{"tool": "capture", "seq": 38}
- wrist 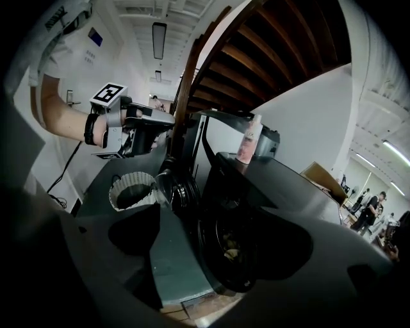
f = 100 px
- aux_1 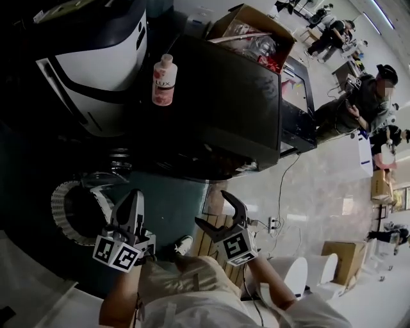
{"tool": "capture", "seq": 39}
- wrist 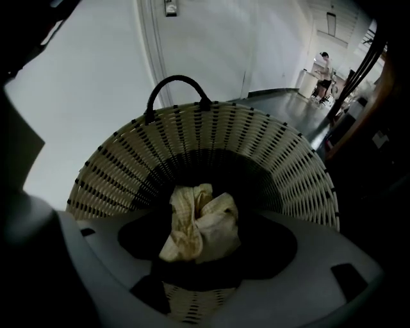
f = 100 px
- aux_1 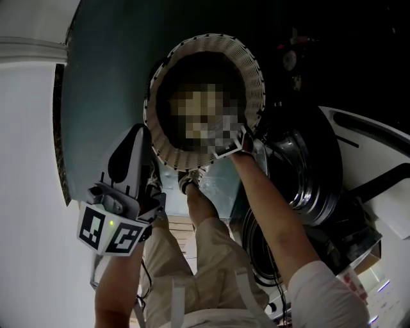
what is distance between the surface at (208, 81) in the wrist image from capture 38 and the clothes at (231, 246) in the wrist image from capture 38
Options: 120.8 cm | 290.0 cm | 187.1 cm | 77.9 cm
187.1 cm

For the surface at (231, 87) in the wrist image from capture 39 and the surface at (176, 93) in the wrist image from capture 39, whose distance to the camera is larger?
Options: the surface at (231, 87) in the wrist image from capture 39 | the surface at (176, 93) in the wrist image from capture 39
the surface at (231, 87) in the wrist image from capture 39

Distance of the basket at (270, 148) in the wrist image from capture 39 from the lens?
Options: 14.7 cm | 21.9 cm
21.9 cm

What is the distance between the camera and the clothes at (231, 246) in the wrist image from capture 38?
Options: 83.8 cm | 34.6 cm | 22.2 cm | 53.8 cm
53.8 cm

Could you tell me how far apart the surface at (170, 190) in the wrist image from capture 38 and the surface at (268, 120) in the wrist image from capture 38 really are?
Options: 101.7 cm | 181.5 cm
181.5 cm

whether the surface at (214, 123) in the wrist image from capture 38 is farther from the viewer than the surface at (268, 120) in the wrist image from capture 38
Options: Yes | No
No

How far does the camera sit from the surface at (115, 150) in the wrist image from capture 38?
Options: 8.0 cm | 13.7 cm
13.7 cm

